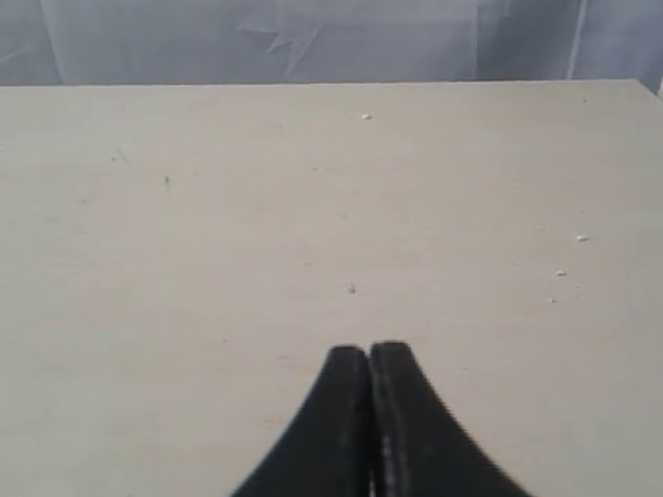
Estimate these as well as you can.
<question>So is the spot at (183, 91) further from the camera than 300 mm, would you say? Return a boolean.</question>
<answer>true</answer>
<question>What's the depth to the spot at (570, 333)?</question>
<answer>402 mm</answer>
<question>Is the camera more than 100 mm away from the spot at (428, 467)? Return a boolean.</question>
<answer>false</answer>
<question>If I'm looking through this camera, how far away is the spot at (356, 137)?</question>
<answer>601 mm</answer>
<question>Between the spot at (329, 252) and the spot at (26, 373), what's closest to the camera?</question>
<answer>the spot at (26, 373)</answer>
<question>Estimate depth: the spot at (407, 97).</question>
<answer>670 mm</answer>
